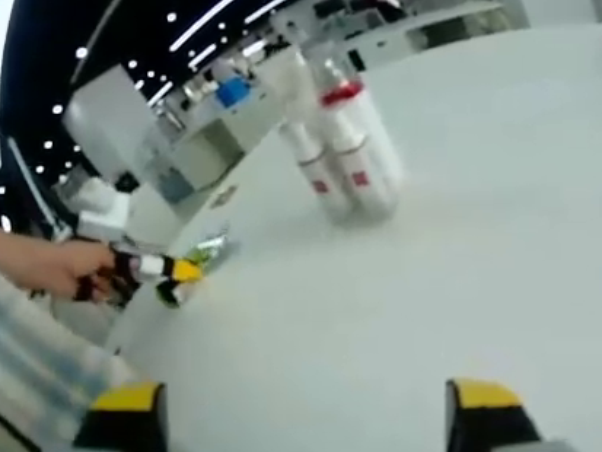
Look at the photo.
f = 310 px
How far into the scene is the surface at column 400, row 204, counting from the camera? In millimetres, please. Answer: 298 millimetres
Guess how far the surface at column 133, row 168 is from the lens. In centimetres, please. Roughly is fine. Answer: 386 centimetres
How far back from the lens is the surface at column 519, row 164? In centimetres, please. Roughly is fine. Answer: 24 centimetres
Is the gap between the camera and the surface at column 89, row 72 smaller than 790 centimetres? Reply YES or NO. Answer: YES
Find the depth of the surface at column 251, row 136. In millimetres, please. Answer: 2924 millimetres
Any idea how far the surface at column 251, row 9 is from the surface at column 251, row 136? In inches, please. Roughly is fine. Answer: 139 inches
